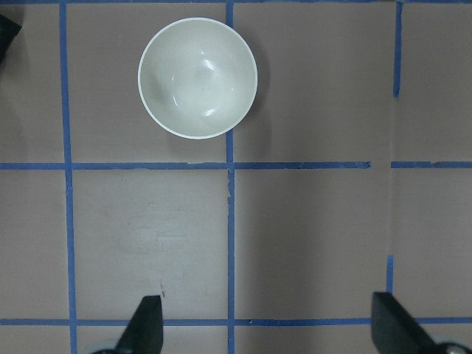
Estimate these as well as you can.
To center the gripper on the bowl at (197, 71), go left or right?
Left.

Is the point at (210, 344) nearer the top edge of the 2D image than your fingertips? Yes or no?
No.

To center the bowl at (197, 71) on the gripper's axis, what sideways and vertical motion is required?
0.074 m to the left, 0.173 m up.

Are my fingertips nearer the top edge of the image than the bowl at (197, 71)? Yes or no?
No.

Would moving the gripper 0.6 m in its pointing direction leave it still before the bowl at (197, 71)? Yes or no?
No.

